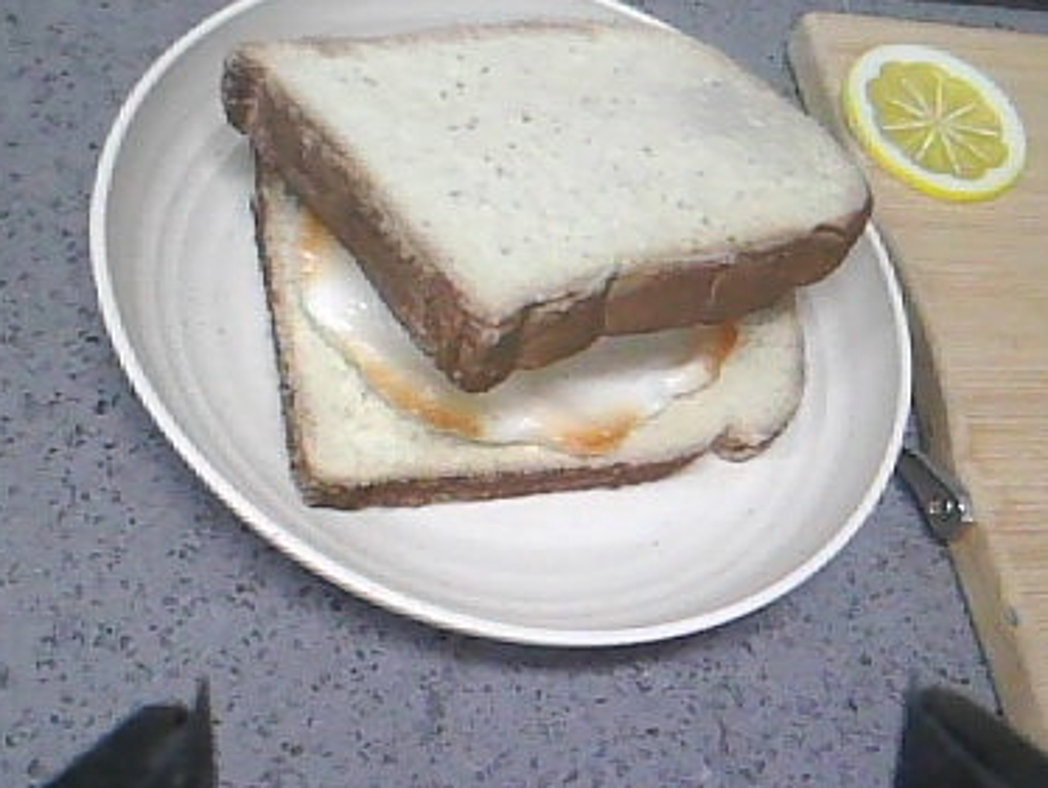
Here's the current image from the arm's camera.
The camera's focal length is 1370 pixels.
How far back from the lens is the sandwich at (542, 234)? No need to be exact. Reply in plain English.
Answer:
29 cm.
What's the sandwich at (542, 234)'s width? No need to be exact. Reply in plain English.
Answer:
Somewhere near 14 cm.
